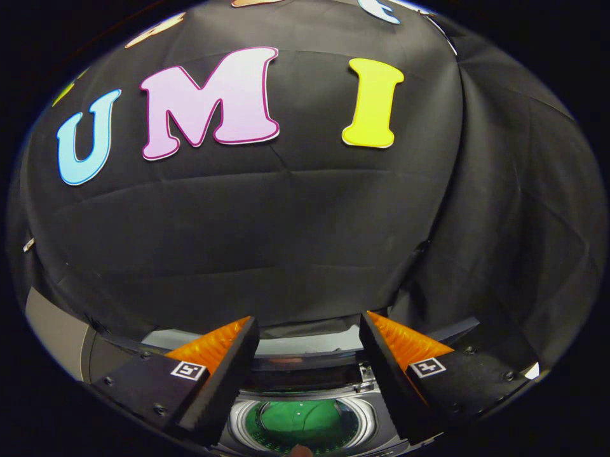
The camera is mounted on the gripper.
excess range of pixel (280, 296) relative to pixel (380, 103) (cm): 27
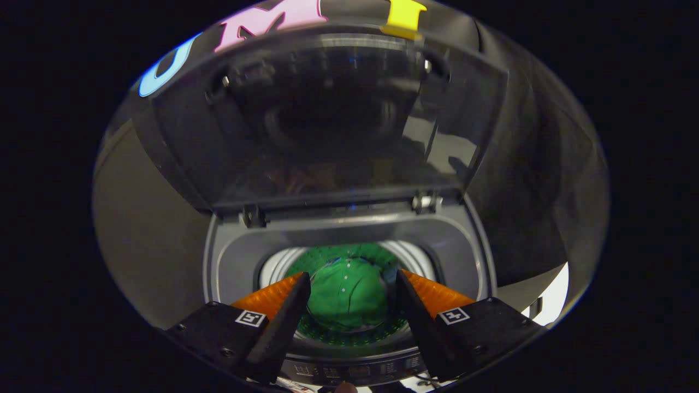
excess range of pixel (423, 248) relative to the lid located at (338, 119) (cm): 12
